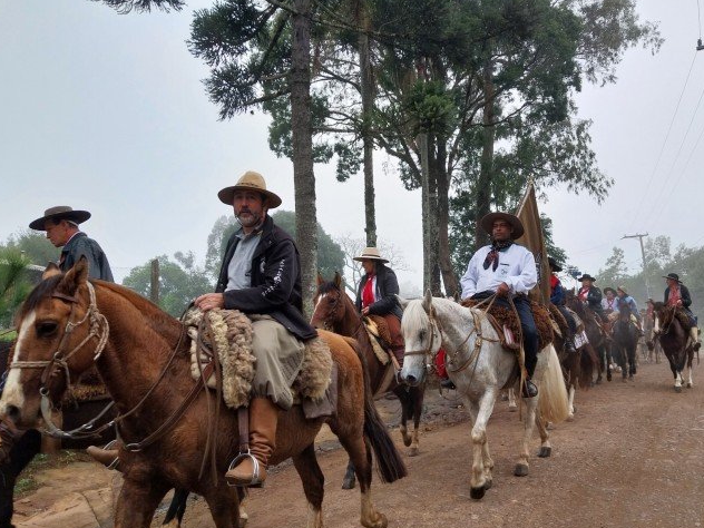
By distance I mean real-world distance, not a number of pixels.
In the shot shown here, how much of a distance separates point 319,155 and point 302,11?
9353 mm

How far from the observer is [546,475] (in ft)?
20.4

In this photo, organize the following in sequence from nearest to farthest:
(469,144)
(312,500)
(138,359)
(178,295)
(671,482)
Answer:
(138,359), (312,500), (671,482), (469,144), (178,295)

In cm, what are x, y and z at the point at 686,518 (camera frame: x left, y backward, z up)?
(-302, -482, -229)

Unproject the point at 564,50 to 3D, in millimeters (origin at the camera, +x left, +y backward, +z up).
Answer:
(-6505, -16652, 6530)

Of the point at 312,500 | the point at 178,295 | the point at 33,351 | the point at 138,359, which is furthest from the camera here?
the point at 178,295

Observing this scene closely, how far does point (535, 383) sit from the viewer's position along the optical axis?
23.1 ft

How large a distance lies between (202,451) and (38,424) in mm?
849

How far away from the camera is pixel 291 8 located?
32.6 ft

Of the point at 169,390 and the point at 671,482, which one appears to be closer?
the point at 169,390

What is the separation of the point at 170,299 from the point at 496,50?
3683 centimetres

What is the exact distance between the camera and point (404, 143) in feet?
59.0

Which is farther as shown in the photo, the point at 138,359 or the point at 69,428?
the point at 69,428

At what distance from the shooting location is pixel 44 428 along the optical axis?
2686 millimetres

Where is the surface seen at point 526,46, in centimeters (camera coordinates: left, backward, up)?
(-553, -1726, 689)

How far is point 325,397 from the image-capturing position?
156 inches

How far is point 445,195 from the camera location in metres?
17.9

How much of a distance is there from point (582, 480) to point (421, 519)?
2.11 m

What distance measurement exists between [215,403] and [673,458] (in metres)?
6.07

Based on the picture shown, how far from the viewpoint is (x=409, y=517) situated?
5.15 meters

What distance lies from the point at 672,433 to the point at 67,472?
8.33 metres

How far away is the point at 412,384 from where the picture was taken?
18.0ft

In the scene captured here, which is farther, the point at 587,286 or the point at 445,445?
the point at 587,286
